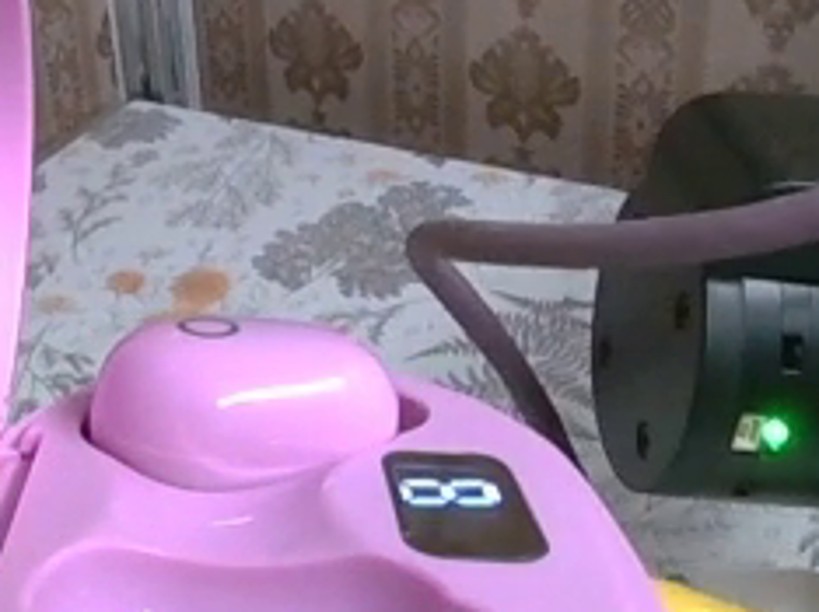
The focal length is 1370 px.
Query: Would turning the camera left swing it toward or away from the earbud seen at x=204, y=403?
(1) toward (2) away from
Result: 1
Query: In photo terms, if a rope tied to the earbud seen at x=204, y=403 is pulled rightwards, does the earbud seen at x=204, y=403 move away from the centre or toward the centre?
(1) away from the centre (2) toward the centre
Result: 2
